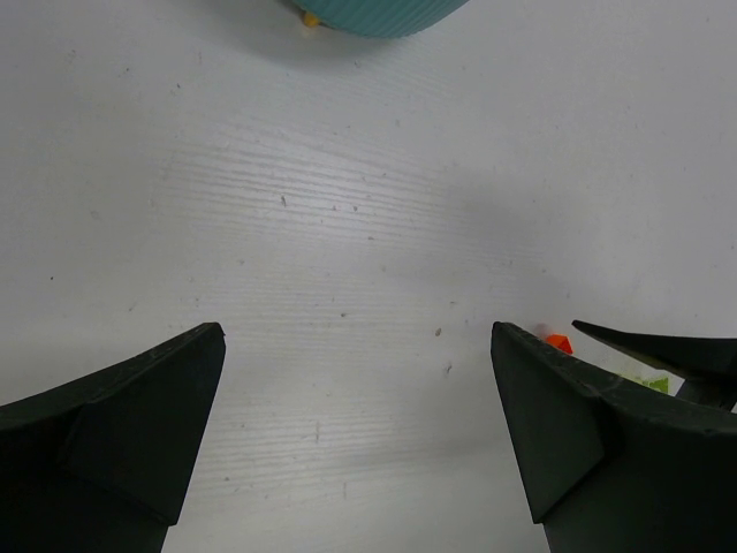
So how far away from us is the point at column 448, row 177 in this picture?
Answer: Its depth is about 29.6 centimetres.
What's the z-distance of the point at column 266, row 280 from the camera?
Answer: That's 24.2 centimetres.
How far does the point at column 104, row 324 lie from the point of view of this shot?
Answer: Looks like 20.6 centimetres.
